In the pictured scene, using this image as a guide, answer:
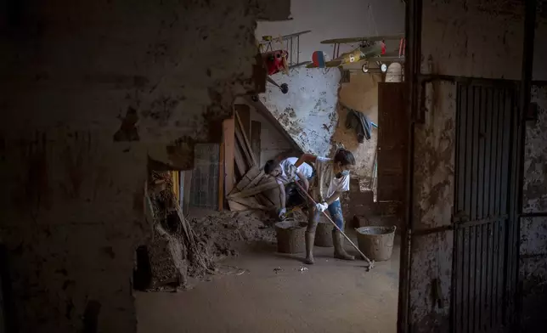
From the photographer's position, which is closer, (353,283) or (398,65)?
(353,283)

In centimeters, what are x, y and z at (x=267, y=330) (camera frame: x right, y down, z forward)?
(-6, 164, 458)

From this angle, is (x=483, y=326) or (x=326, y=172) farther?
(x=326, y=172)

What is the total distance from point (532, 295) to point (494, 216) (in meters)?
0.84

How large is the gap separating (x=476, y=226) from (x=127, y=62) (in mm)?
2897

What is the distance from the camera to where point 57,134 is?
260 cm

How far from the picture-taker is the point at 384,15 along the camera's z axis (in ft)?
32.1

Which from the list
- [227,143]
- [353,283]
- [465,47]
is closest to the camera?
[465,47]

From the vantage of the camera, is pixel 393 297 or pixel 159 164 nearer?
pixel 159 164

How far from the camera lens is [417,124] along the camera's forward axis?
11.1 ft

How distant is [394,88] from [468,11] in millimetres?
787

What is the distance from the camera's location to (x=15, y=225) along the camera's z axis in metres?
2.62

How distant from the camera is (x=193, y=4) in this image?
2.66 m

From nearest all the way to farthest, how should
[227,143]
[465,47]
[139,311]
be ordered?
[465,47]
[139,311]
[227,143]

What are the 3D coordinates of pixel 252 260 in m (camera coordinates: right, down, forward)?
(-0.32, 1.43, 6.98)

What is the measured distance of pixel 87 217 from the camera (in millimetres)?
2660

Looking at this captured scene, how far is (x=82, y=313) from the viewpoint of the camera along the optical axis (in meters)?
2.70

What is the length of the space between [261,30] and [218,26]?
6.57m

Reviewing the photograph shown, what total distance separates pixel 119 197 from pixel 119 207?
60mm

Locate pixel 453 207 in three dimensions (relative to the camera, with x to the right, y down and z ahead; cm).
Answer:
(139, 32, 355)

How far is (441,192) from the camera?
11.5 ft

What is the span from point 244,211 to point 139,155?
6.76m

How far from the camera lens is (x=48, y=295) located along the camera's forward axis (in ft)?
8.75
